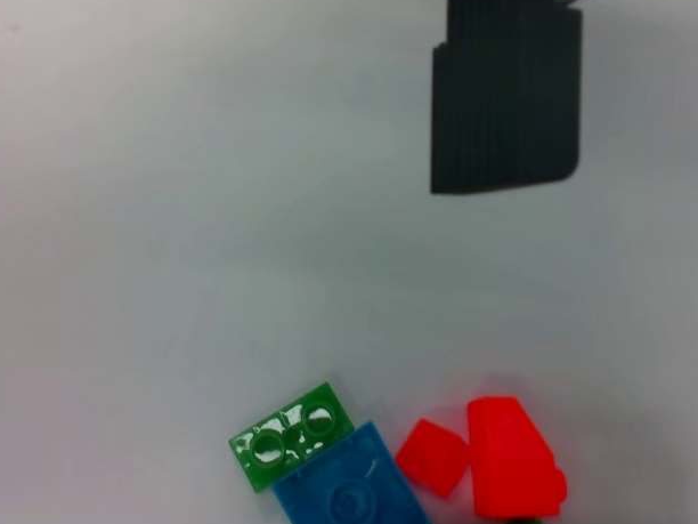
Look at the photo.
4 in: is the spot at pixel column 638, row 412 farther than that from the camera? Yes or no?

Yes

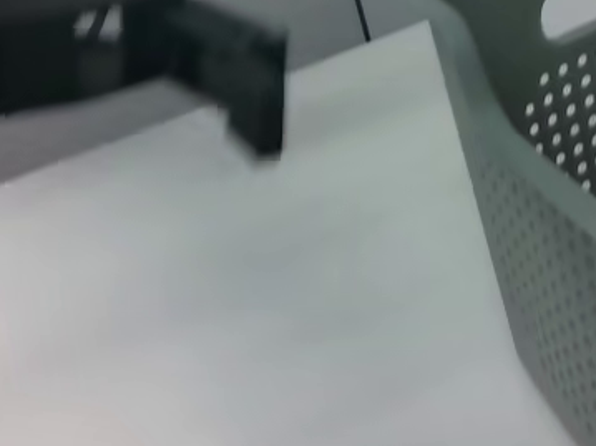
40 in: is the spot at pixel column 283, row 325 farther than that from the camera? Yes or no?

No

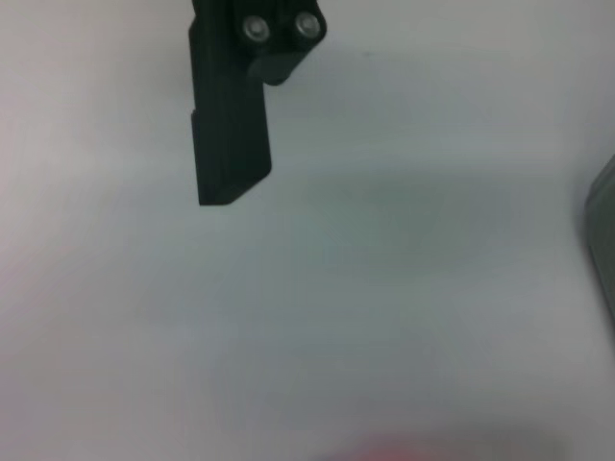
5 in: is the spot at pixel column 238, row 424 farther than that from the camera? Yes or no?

Yes

